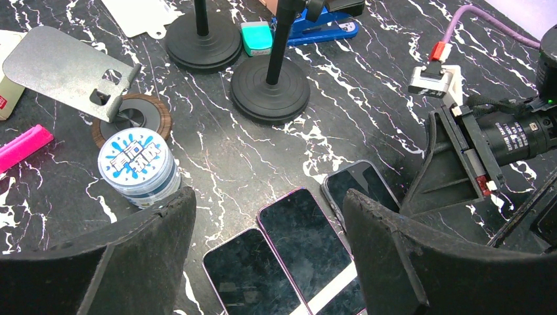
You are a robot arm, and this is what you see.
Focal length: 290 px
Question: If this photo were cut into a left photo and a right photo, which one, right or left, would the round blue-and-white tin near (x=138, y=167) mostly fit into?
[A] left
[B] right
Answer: A

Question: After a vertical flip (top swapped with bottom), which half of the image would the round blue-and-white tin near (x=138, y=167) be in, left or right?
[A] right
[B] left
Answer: B

